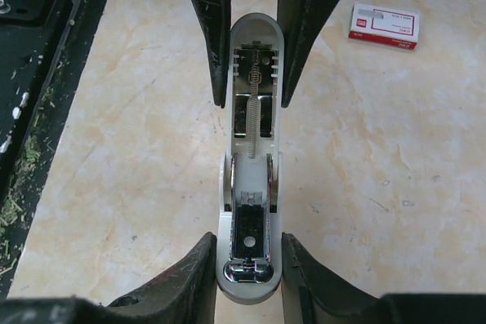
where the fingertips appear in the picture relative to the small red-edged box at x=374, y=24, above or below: below
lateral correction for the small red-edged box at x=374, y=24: 11.9 cm to the right
